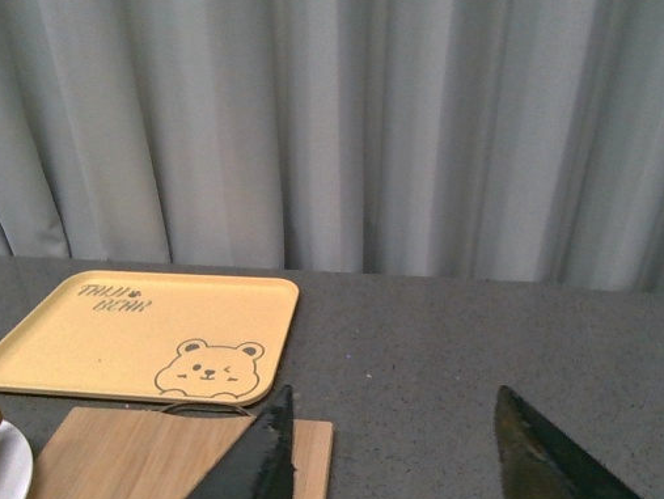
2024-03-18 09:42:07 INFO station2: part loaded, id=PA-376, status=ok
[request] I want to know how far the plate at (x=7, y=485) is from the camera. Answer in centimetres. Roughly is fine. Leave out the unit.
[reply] 38
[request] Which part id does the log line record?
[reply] PA-376
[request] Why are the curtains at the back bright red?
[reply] The curtains at the back are actually grey, not red.
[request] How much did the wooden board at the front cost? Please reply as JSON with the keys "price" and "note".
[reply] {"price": null, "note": "The photo doesn't show what the wooden board cost, so I can't tell."}
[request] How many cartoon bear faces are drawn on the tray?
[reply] There is one cartoon bear face on the tray.
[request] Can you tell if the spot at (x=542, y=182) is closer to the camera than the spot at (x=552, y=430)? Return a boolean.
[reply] False
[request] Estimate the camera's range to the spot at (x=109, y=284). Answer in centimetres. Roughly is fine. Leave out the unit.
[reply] 69
